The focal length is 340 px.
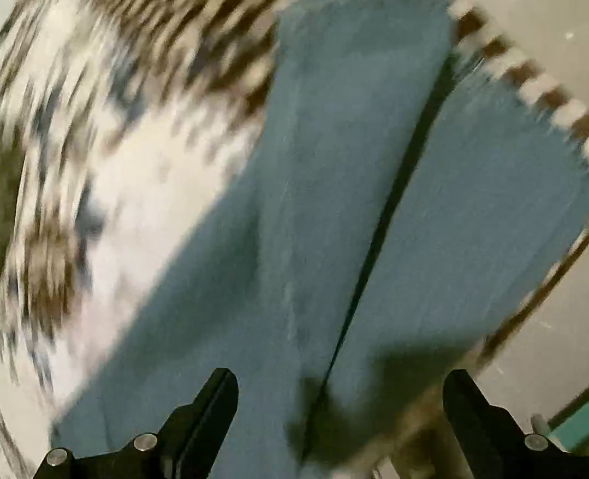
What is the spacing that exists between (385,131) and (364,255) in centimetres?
9.2

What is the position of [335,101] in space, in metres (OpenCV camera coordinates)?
(0.028, -0.103, 0.236)

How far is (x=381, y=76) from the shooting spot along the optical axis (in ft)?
0.744

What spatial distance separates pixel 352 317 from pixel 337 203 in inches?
3.31

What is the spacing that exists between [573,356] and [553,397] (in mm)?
114

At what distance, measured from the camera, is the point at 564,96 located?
0.199 m

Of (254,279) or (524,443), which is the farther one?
(254,279)

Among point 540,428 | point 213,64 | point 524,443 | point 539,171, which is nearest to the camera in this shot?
point 524,443

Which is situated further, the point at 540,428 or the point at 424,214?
the point at 540,428

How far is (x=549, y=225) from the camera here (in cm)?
19.2

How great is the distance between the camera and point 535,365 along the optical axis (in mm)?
586

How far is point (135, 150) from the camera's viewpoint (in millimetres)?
291

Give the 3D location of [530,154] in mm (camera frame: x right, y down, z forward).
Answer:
(171, -70, 200)

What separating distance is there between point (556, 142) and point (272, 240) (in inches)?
9.30

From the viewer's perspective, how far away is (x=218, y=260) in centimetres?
26.4

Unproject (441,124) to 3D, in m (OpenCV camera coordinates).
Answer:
(0.106, -0.088, 0.223)

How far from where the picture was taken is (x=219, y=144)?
0.265 meters

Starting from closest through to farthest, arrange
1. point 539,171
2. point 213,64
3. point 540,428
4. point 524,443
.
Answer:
point 524,443 < point 539,171 < point 213,64 < point 540,428

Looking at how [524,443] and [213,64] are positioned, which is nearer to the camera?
[524,443]

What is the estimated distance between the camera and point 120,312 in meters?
0.299

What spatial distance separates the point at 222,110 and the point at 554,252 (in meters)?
0.282

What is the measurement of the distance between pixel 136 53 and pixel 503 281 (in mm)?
415

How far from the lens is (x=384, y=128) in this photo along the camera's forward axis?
0.229 m
